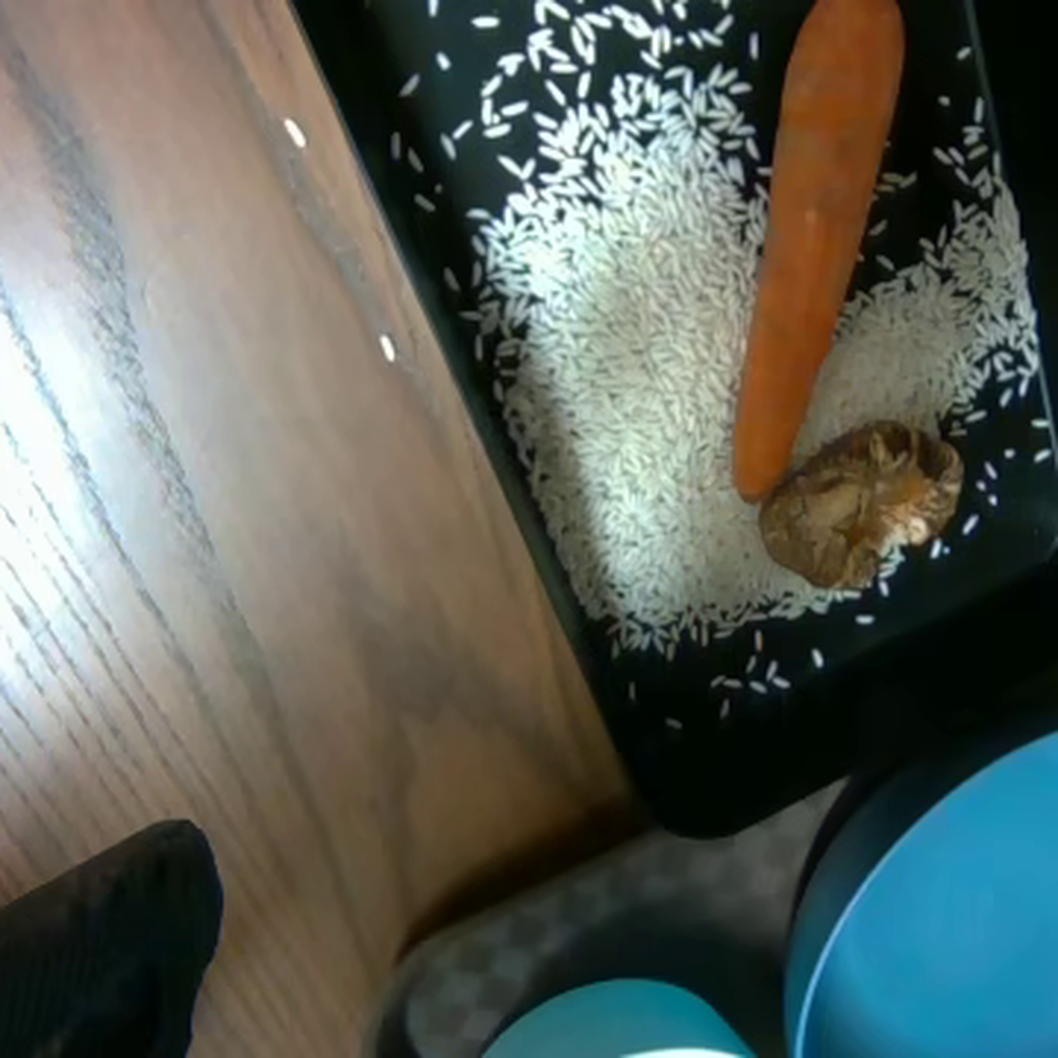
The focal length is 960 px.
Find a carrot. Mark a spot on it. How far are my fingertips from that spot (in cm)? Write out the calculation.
Where the fingertips would meet: pixel (663, 870), depth ≈ 9.5 cm
Carrot: pixel (850, 45), depth ≈ 23.3 cm
Ahead = object depth − fingertip depth = 23.3 − 9.5 = 13.8 cm
Right of the fingertips ≈ 4.5 cm
Down from the fingertips ≈ -15.3 cm
Straight-line distance = √(ahead² + right² + down²) = √(13.8² + 4.5² + (-15.3)²) = 21.1 cm
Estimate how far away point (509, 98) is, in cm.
23.7
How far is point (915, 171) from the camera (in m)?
0.275
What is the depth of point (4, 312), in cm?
21.8
